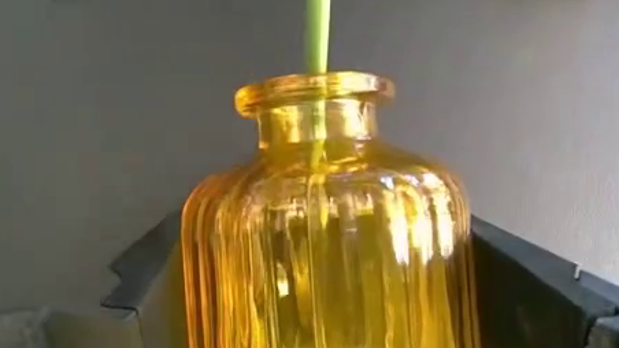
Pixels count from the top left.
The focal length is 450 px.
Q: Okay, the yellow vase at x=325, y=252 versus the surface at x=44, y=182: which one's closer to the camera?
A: the yellow vase at x=325, y=252
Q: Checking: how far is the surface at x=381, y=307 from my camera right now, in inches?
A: around 2.7 in
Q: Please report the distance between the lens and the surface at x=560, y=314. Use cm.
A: around 6.5 cm
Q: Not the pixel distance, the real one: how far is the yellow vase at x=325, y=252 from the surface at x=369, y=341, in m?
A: around 0.015 m
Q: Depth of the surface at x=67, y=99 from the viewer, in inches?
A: around 5.4 in
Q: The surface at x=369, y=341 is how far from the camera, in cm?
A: around 6.9 cm
